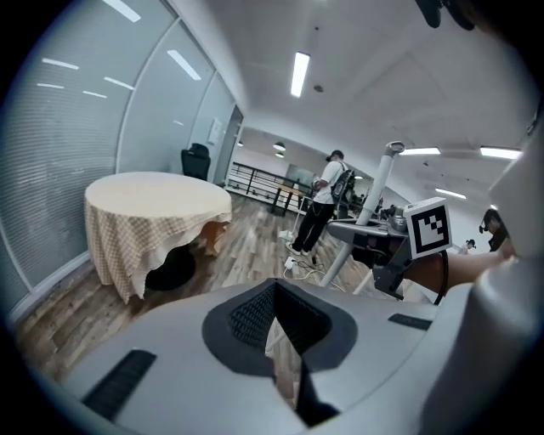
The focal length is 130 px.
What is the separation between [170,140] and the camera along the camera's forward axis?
1.222 m

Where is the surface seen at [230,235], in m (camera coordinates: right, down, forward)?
(-0.633, 0.290, 1.815)

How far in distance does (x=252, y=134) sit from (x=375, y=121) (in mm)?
3998

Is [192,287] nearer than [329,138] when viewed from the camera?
Yes

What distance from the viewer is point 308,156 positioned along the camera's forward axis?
4.019 m

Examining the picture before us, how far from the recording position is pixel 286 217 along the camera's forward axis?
3.448 metres

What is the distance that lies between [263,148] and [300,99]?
6.701 feet

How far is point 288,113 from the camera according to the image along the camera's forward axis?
313.1 centimetres

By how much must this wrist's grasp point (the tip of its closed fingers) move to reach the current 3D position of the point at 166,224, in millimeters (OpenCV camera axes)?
(-447, -18, 324)

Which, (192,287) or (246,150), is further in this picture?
(246,150)

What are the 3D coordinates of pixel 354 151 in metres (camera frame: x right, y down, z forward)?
(2.465, -1.991, 3.348)

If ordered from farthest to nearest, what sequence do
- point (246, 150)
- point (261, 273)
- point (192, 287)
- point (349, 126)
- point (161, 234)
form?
point (246, 150), point (349, 126), point (261, 273), point (192, 287), point (161, 234)

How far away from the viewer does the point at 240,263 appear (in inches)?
53.35

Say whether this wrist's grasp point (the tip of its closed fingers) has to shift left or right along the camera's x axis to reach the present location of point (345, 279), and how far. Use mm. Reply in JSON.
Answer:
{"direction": "right", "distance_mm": 1037}

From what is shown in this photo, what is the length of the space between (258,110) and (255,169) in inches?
72.02

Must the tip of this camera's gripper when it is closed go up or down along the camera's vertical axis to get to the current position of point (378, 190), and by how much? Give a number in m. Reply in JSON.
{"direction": "up", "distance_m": 0.096}

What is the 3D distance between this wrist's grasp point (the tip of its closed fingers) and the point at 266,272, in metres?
1.383

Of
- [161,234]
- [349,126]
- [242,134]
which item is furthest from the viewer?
[242,134]

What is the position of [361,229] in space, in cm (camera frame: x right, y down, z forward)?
(13.9, 2.2, 18.0)

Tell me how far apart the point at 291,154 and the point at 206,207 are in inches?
162.24

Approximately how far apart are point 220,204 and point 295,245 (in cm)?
145.3

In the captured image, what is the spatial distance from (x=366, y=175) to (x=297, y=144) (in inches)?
98.28

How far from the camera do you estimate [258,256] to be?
159.6cm

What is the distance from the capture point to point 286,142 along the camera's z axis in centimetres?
395.1

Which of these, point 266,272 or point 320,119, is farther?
point 320,119

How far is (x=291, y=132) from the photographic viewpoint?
3421 millimetres

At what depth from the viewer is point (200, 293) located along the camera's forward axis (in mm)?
860
